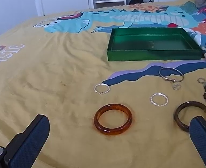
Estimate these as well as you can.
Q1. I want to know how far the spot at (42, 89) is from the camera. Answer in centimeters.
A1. 41.8

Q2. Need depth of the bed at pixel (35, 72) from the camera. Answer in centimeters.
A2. 49.0

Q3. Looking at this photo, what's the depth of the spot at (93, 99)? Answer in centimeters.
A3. 37.8

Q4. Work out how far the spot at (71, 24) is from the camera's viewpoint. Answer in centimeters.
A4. 90.5

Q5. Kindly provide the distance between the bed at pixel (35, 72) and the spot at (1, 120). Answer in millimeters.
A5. 205

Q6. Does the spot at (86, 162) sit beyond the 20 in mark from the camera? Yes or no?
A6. No.

